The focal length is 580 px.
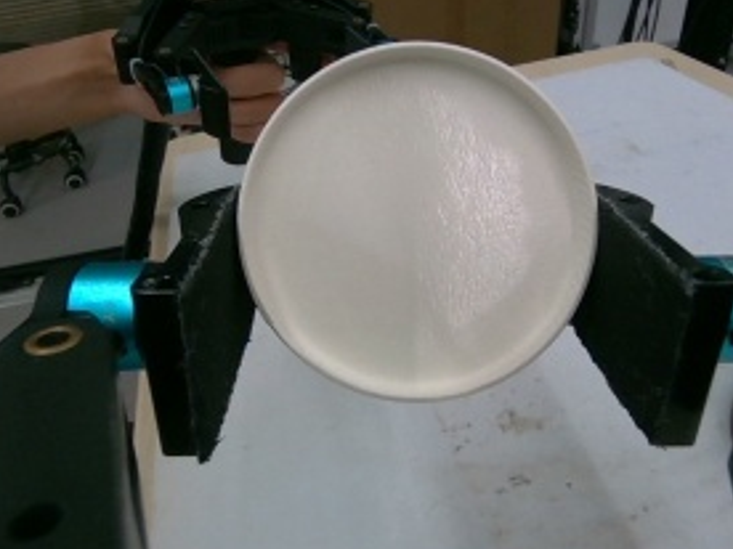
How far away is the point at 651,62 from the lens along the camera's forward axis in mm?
599

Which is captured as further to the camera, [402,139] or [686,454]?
[686,454]

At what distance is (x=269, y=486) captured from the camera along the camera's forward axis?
0.27 meters

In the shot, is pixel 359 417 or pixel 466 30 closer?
pixel 359 417

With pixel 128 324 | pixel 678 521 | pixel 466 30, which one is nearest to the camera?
pixel 128 324

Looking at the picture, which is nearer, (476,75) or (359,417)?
(476,75)

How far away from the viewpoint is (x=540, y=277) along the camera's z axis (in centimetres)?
9.5

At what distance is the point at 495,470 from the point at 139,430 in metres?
0.18

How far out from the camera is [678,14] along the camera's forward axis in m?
1.48

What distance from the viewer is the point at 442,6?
6.114 feet

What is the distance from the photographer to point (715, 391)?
0.918 ft

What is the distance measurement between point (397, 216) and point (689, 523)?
0.703ft

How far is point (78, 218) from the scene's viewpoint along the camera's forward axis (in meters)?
1.72

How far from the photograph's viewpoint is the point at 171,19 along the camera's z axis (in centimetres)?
27.7

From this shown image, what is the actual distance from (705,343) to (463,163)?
0.04 metres

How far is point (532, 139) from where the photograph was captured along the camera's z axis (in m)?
0.10

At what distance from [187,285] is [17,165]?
2064mm

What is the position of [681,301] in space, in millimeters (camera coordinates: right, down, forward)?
(41, 3, 75)

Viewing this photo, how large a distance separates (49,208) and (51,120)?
5.341 feet

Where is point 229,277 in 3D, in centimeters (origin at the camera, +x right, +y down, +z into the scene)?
(-2.2, 0.0, 9.2)

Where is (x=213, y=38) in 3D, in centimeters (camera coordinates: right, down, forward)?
(-7.6, -11.7, 28.2)

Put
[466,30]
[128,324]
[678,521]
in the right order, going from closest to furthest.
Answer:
[128,324] → [678,521] → [466,30]

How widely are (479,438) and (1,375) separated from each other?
24.0cm
